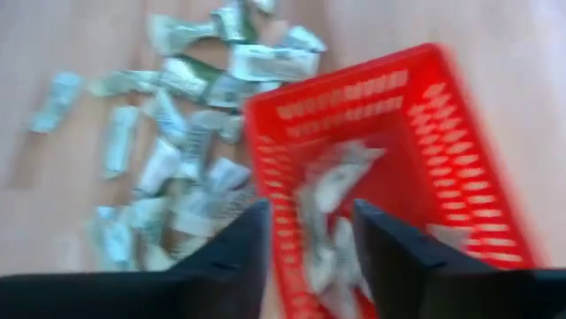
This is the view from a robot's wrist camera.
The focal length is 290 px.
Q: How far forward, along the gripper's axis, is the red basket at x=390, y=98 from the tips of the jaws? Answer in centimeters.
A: 8.9 cm in the pointing direction.
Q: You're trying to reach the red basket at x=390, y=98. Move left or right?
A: Right, judging by the image.
